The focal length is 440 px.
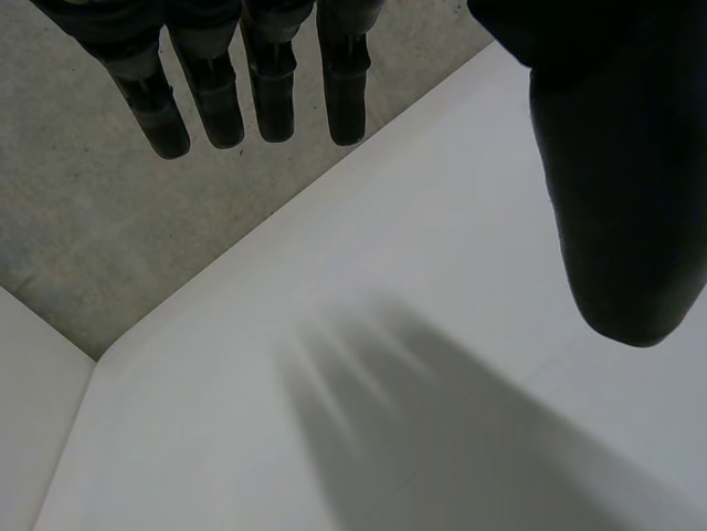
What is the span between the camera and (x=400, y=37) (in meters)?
0.673

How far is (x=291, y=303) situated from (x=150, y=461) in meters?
0.162

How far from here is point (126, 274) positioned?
0.622m

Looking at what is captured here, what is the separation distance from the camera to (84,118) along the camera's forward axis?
55.3 centimetres

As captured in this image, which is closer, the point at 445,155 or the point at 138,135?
the point at 445,155

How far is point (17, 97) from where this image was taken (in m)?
0.524

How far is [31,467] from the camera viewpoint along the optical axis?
0.392m

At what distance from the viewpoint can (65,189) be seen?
0.567 meters

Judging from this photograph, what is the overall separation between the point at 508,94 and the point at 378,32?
0.273 meters

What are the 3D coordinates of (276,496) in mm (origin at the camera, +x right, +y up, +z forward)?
(-40, -116, 221)

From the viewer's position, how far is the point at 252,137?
2.077ft

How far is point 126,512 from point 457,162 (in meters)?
0.394

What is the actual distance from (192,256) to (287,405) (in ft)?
1.427

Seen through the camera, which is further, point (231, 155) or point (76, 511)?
point (231, 155)

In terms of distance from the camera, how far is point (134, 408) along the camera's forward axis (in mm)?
402

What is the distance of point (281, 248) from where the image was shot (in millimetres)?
524

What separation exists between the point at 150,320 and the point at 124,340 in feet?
0.166

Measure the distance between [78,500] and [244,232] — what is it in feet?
1.337

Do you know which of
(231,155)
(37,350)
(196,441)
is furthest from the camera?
(231,155)

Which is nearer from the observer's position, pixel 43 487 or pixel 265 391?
pixel 265 391

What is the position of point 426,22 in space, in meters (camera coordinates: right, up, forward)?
(0.115, 0.390, 0.682)

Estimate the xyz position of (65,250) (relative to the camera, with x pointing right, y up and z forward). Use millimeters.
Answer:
(-393, 25, 586)

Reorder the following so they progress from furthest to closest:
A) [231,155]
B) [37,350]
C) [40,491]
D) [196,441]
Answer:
1. [231,155]
2. [37,350]
3. [40,491]
4. [196,441]
